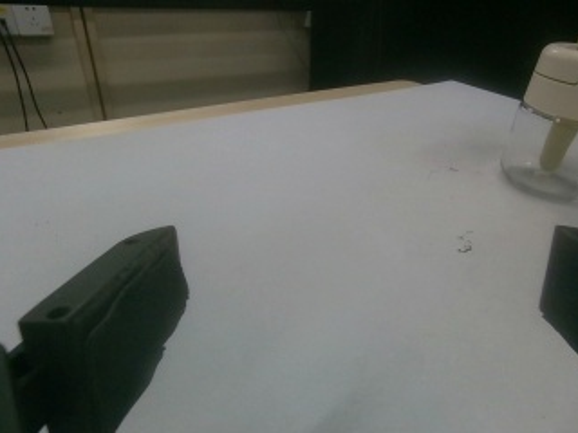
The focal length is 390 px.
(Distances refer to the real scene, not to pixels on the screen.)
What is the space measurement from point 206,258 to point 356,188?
0.141m

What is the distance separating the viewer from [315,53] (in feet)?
5.333

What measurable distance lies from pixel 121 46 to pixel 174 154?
4.023ft

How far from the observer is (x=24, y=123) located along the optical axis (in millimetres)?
1300

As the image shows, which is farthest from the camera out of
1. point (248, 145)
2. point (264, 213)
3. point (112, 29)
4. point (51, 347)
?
point (112, 29)

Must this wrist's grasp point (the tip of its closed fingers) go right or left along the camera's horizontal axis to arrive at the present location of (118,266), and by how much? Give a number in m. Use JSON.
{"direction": "left", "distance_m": 0.050}

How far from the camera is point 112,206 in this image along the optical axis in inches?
11.29

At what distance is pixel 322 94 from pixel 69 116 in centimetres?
108.2

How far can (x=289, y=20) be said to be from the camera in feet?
5.555

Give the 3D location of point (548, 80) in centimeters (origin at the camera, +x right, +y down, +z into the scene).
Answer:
(19.9, -10.5, 28.4)

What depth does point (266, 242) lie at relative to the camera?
256mm

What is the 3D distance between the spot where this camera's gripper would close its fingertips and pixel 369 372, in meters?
0.090

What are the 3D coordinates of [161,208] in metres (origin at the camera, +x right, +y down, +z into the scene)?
(-0.090, -0.006, 0.287)

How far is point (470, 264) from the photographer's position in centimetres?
24.2

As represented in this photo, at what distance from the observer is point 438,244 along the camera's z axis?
25.8cm

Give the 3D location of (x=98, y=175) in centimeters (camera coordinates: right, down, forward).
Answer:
(-15.1, -3.2, 32.5)

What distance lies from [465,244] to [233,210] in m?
0.164

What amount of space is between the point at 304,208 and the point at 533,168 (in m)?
0.198

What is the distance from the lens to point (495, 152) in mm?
404

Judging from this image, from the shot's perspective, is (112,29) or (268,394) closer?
(268,394)

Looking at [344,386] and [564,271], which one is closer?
[564,271]

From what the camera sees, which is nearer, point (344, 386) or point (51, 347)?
point (51, 347)

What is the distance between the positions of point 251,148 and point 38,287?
21.6cm

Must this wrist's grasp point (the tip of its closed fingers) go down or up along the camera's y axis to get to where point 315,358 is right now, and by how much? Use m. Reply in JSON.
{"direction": "down", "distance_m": 0.058}

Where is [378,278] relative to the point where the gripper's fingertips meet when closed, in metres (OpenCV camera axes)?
(0.034, 0.029, 0.116)

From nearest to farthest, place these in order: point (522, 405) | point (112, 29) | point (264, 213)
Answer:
point (522, 405) → point (264, 213) → point (112, 29)

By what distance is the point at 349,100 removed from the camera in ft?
1.777
